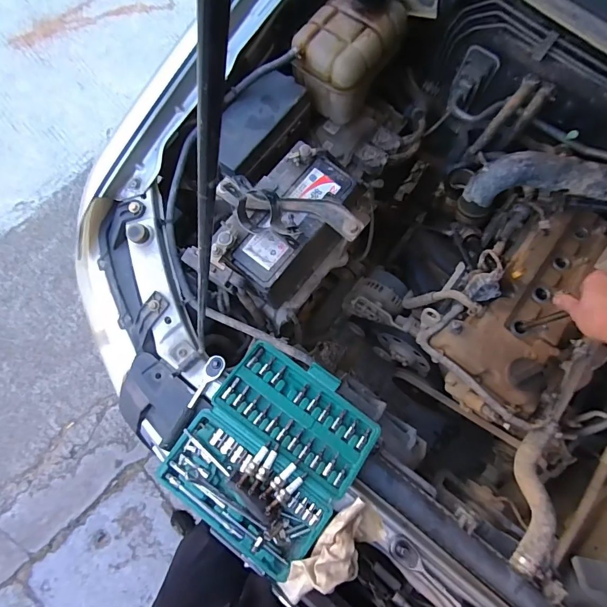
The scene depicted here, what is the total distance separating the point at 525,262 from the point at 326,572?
2.105ft

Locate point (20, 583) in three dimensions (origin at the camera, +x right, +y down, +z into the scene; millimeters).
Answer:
(-1005, 998, 1396)

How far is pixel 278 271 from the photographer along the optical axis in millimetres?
611

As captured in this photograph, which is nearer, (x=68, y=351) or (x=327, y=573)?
(x=327, y=573)

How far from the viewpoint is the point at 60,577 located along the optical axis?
1.40 meters

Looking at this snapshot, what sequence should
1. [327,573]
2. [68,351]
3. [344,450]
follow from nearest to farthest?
[327,573], [344,450], [68,351]

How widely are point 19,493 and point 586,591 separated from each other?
177.2cm

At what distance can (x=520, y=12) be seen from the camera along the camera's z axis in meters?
0.69

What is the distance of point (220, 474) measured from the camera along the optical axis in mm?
570

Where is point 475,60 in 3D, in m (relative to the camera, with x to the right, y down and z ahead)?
(0.358, -0.506, 0.816)

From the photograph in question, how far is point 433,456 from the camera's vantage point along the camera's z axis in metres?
1.51

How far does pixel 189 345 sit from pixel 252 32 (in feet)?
1.77

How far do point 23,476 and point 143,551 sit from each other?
1.784 feet

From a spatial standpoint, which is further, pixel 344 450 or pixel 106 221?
pixel 106 221

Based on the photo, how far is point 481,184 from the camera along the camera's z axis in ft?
2.30

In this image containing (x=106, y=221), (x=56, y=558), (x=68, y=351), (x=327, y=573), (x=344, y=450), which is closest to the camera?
(x=327, y=573)

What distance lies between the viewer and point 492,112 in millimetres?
801

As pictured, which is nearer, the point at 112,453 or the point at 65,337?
the point at 112,453

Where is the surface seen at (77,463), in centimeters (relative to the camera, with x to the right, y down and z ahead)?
(-85.7, 60.4, 148.5)

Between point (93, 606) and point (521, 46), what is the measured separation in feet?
6.60

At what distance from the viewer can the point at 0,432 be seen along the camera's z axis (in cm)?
154.1

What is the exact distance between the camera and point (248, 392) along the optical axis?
59.8 centimetres

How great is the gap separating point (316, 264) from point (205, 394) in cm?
35.5
